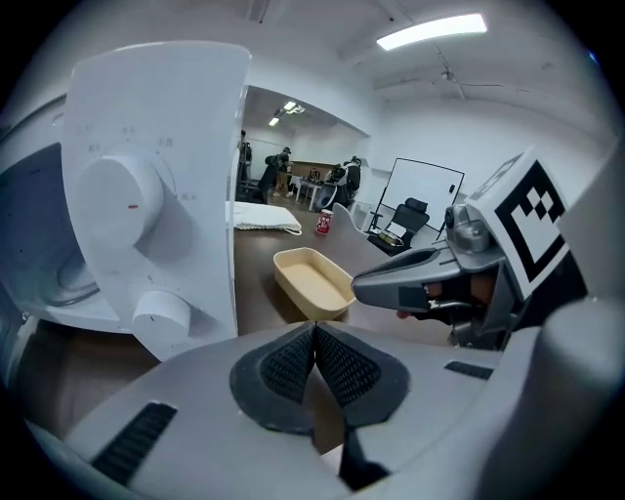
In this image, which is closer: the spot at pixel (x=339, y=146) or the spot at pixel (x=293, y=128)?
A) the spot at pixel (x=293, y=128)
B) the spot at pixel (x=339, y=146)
B

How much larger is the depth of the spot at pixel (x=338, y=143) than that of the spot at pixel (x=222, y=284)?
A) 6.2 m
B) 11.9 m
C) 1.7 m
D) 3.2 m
D

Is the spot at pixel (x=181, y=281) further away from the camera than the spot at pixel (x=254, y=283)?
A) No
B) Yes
A

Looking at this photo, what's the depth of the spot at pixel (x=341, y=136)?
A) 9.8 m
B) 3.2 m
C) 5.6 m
B

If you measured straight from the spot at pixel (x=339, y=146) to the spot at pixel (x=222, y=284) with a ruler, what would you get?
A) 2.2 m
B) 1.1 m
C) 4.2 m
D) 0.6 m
C

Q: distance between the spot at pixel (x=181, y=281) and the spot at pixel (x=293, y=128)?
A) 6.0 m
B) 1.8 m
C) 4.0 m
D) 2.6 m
A

